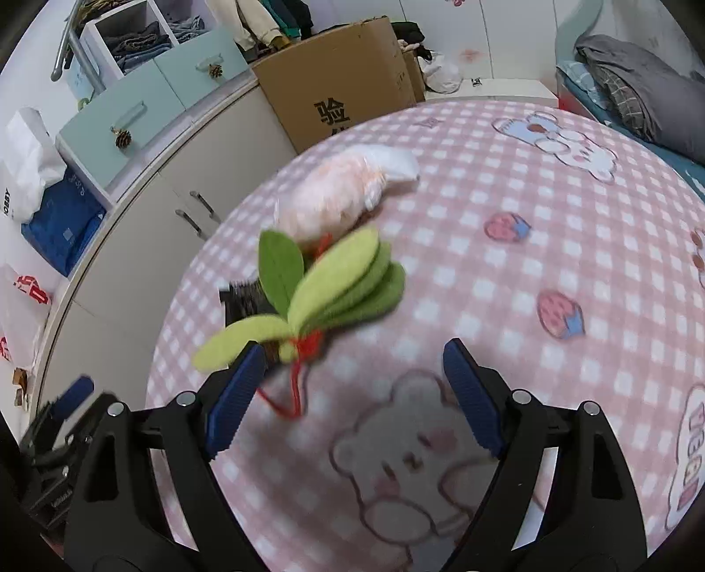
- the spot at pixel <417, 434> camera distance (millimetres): 108
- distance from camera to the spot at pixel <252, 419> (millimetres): 136
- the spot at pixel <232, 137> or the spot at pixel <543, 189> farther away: spot at pixel <232, 137>
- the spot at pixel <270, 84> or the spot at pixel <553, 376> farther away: spot at pixel <270, 84>
